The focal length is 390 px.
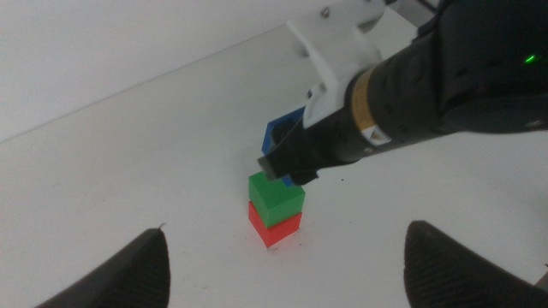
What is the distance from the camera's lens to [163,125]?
0.628m

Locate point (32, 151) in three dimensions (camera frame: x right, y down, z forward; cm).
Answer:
(-37.4, -0.6, 59.4)

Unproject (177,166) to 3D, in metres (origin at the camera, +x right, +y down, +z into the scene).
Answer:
(-0.151, 0.016, 0.584)

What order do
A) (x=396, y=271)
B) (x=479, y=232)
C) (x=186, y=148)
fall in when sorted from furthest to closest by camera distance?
(x=186, y=148) → (x=479, y=232) → (x=396, y=271)

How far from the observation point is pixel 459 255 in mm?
92

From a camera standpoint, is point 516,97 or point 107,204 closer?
point 516,97

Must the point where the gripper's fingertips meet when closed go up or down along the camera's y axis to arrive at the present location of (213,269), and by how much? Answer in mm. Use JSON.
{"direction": "down", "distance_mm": 117}

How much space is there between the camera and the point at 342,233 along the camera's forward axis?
1.727ft

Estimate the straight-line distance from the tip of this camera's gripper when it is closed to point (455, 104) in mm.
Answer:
96

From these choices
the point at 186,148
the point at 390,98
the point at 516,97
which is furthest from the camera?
the point at 186,148

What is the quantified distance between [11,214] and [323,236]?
42.8 cm

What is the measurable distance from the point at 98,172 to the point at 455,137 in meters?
0.556

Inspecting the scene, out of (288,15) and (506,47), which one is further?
(288,15)

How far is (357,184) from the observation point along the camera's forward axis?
57.2 cm

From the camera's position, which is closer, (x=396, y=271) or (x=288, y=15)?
(x=396, y=271)

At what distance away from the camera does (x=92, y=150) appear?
1.960ft

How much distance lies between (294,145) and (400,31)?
0.578 meters

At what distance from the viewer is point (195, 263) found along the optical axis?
0.499 metres

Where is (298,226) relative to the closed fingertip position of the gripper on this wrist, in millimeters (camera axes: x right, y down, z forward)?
(23, 65, 394)

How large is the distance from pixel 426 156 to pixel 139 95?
0.484 metres

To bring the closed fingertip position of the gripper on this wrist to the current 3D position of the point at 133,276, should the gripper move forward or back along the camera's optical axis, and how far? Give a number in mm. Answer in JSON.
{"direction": "back", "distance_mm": 27}

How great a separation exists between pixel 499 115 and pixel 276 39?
0.641 m

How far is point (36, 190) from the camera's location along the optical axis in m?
0.556

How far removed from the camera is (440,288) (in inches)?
3.78

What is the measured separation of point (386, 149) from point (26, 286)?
0.481 meters

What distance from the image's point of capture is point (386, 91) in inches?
7.93

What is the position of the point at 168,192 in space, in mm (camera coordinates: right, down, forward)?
(-158, 53, 557)
